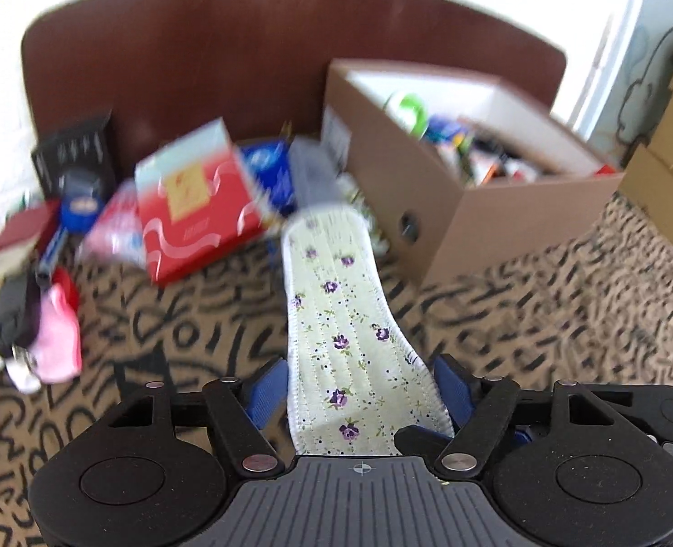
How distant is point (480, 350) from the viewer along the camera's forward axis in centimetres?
25.9

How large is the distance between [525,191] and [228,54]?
1.124 feet

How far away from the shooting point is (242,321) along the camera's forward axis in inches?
9.94

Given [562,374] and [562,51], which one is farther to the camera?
[562,51]

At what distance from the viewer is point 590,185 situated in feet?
0.92

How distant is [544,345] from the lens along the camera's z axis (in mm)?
266

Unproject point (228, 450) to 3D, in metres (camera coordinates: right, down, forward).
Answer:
(-0.024, 0.038, 0.064)

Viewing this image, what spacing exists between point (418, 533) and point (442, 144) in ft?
1.24

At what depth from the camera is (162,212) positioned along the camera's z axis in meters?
0.27

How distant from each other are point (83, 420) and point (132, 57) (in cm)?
35.6

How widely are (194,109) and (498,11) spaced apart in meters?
0.51

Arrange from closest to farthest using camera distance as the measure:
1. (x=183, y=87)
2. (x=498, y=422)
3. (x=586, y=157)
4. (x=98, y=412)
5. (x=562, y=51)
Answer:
(x=498, y=422), (x=98, y=412), (x=183, y=87), (x=586, y=157), (x=562, y=51)

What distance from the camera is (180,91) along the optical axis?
324mm

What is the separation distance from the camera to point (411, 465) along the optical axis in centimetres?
5.9

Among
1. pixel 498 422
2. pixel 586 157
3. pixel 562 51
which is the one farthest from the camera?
pixel 562 51

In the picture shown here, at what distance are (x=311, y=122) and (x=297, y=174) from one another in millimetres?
133

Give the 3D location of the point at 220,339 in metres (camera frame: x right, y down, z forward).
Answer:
(-0.087, 0.048, 0.240)

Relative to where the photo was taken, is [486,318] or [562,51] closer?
[486,318]

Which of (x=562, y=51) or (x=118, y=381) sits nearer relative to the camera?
(x=118, y=381)

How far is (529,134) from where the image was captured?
432 mm

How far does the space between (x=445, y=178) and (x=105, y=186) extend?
1.193ft

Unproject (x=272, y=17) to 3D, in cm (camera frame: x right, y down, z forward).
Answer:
(-7.9, -29.0, 30.1)

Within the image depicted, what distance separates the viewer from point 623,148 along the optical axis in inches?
34.39
